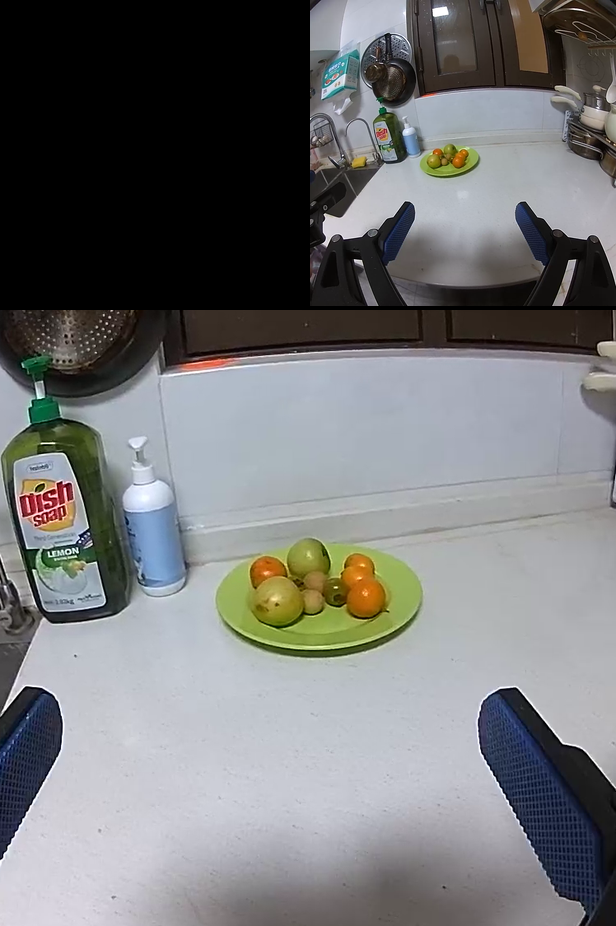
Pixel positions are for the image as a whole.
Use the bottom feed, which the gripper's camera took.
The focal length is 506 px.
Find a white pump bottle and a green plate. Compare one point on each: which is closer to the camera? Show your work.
White pump bottle: pixel (153, 524), depth ≈ 55.0 cm
Green plate: pixel (391, 618), depth ≈ 48.4 cm
Comparison: 48.4 < 55.0
Closer to the camera: green plate
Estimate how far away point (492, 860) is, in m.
0.24
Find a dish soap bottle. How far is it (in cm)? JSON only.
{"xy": [66, 515], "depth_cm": 49.5}
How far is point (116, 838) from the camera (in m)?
0.29
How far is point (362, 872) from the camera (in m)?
0.26
